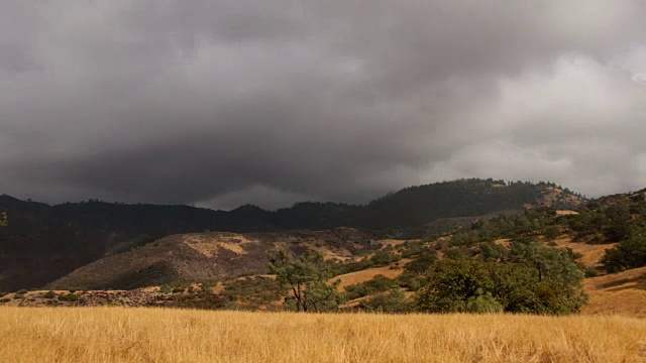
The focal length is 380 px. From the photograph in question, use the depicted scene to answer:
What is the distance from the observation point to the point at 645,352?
7707mm

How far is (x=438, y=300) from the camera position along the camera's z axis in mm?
23844

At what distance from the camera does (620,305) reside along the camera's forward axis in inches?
1128

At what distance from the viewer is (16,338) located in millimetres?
7707

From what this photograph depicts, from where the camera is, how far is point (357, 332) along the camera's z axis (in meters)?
9.18

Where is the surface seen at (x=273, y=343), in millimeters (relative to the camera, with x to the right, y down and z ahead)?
(-1002, 3249, 7629)

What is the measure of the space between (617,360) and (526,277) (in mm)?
21873

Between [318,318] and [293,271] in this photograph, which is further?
[293,271]

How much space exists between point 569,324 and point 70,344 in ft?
39.3

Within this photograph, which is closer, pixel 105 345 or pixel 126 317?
pixel 105 345

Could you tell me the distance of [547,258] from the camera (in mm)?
37719

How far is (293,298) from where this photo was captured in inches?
1389

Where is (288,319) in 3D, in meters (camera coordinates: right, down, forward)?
(-1.24, 4.89, 13.51)

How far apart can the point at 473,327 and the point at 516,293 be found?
51.0 feet

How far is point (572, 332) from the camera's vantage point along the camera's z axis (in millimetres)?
9023

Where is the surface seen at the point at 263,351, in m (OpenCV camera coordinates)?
(-1.00, 2.89, 6.45)

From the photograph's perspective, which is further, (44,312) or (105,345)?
(44,312)

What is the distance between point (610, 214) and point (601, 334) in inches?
3441

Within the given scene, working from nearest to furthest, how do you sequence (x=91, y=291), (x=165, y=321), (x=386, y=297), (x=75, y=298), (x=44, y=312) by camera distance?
1. (x=165, y=321)
2. (x=44, y=312)
3. (x=386, y=297)
4. (x=75, y=298)
5. (x=91, y=291)

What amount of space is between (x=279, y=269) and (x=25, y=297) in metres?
52.4

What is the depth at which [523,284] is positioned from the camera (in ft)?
81.7

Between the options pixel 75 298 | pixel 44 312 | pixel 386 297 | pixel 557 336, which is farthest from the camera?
pixel 75 298

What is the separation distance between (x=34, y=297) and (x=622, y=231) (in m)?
97.5
